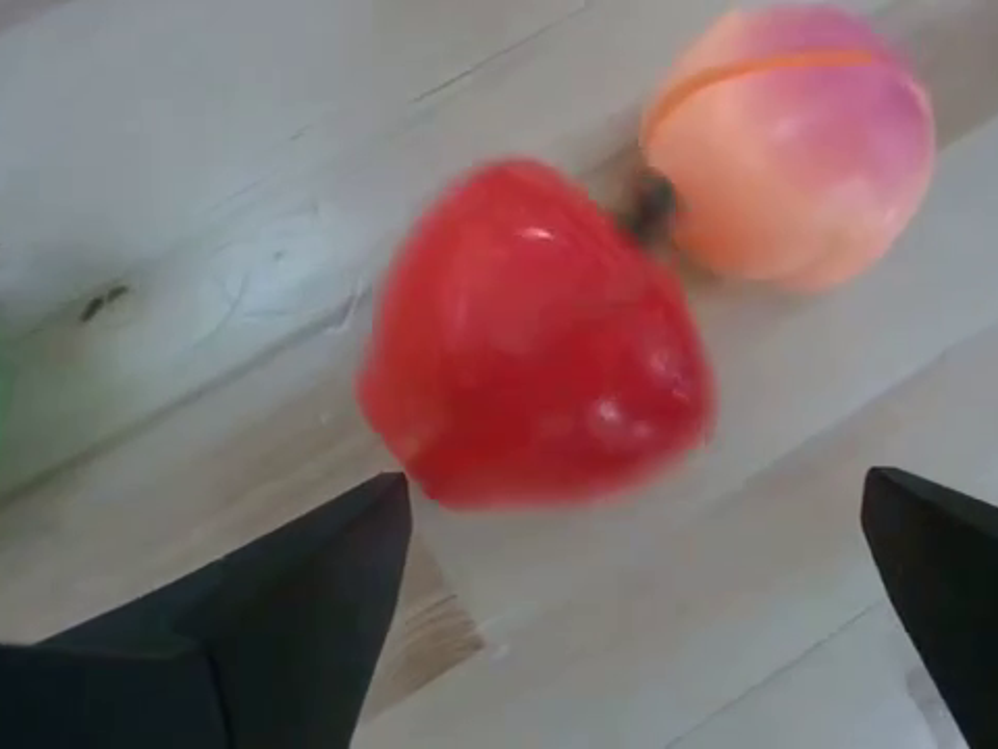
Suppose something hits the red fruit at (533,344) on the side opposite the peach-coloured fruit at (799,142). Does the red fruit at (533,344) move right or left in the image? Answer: Right
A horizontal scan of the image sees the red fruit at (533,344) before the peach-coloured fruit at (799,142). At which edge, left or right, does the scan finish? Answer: Right
